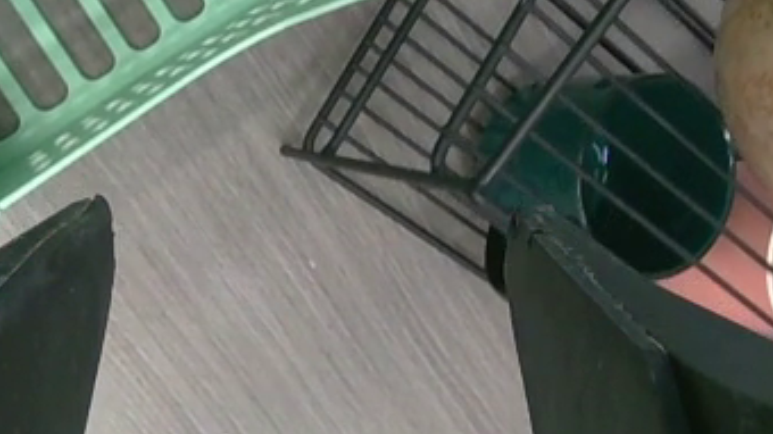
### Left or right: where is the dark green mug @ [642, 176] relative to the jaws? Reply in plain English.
To center on the dark green mug @ [642, 176], the arm must translate right.

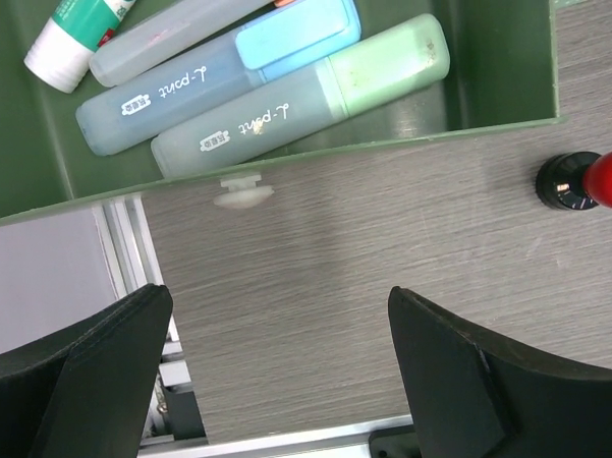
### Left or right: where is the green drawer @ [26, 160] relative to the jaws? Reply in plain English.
To center on the green drawer @ [26, 160], the arm must translate left.

